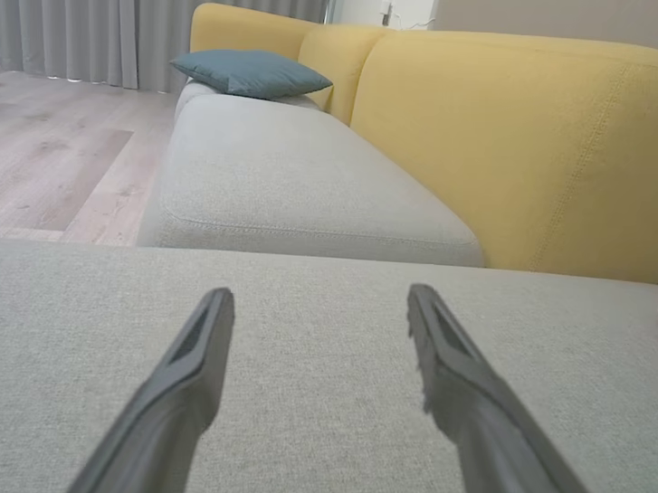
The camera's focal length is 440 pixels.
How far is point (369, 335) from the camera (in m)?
0.355
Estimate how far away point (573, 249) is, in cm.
70.4
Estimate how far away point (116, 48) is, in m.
3.234
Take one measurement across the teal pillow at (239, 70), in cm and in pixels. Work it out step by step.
True size: about 65.3 cm
Endpoints: (171, 62), (332, 83)
Size in pixels = sqrt((332 - 171)^2 + (83 - 62)^2) = 162 px
